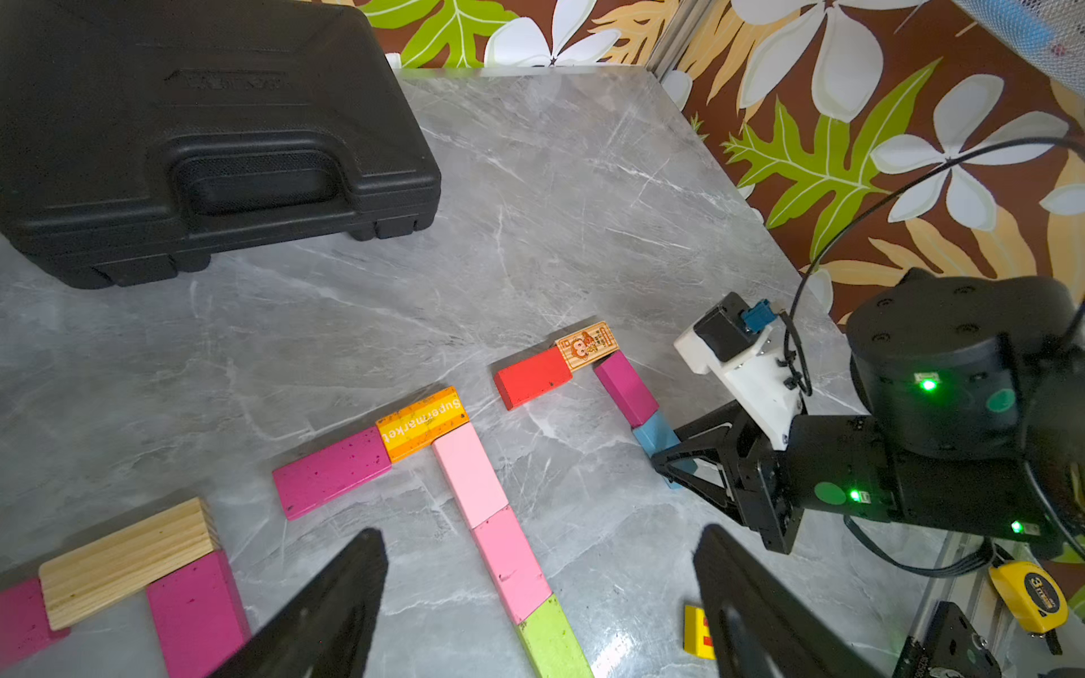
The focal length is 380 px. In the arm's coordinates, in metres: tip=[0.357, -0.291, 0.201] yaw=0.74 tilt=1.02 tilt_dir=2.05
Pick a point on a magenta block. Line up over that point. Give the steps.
Magenta block: pixel (332, 472)
Going straight down, the gripper lands at: (432, 555)
Offset right in the image ≈ -0.068 m
Offset up in the image ≈ 0.042 m
Image right, in the arm's axes = (cos(yaw), sin(yaw)) = (cos(0.74), sin(0.74)) = (0.738, 0.674)
Image up, in the arm's axes = (-sin(yaw), cos(yaw)) = (-0.674, 0.738)
Move = offset right × image right + offset up × image up = -0.068 × (0.738, 0.674) + 0.042 × (-0.674, 0.738) = (-0.078, -0.015) m
New position = tip + move = (0.357, -0.291) + (-0.078, -0.015) = (0.279, -0.306) m
Distance to move = √((-0.078)² + (-0.015)²) = 0.079 m
Already lined up (within 0.02 m)? 0.079 ≥ 0.02, so no
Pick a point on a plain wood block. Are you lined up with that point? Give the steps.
Plain wood block: pixel (126, 560)
Going straight down, the gripper lands at: (432, 555)
Offset right in the image ≈ -0.149 m
Offset up in the image ≈ -0.002 m
Image right, in the arm's axes = (cos(yaw), sin(yaw)) = (cos(0.74), sin(0.74)) = (0.738, 0.674)
Image up, in the arm's axes = (-sin(yaw), cos(yaw)) = (-0.674, 0.738)
Move = offset right × image right + offset up × image up = -0.149 × (0.738, 0.674) + (-0.002) × (-0.674, 0.738) = (-0.109, -0.102) m
New position = tip + move = (0.357, -0.291) + (-0.109, -0.102) = (0.248, -0.393) m
Distance to move = √((-0.109)² + (-0.102)²) = 0.149 m
Lined up (within 0.02 m)? 0.149 ≥ 0.02, so no
